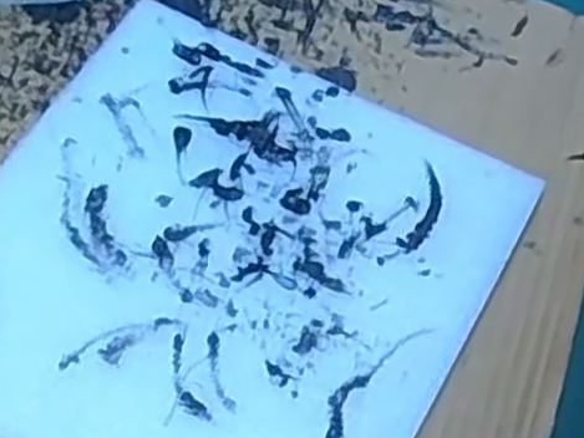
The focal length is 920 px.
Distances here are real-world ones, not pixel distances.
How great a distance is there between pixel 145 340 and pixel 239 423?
4.9cm

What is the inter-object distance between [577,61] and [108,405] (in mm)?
259

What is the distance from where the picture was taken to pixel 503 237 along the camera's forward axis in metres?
0.373

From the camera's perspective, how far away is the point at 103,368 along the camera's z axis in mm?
347

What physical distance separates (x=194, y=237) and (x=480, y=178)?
12.1 centimetres

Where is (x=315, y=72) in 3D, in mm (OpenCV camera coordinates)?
(11, -65, 413)

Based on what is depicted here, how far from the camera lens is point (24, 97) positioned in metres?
0.417

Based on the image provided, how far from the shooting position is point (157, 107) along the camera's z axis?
0.400 m

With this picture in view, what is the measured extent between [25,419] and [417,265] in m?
0.160

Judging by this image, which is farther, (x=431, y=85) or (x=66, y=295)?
(x=431, y=85)

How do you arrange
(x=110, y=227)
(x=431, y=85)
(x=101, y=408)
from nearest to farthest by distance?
(x=101, y=408)
(x=110, y=227)
(x=431, y=85)

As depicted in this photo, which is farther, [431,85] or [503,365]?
[431,85]

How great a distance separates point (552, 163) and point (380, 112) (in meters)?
0.079

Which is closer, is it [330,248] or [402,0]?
[330,248]

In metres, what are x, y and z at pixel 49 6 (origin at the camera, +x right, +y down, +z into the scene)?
(-0.111, -0.098, 0.435)

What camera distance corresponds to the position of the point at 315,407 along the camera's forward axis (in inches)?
13.38

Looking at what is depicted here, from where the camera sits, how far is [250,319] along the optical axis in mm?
356

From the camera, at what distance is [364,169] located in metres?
0.387

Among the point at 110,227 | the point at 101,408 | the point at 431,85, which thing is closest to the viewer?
the point at 101,408

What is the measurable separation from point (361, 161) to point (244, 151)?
0.162 feet

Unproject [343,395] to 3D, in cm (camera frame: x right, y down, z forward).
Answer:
(1.9, 6.6, 34.2)

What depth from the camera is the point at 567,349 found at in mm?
359

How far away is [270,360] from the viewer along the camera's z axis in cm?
34.9
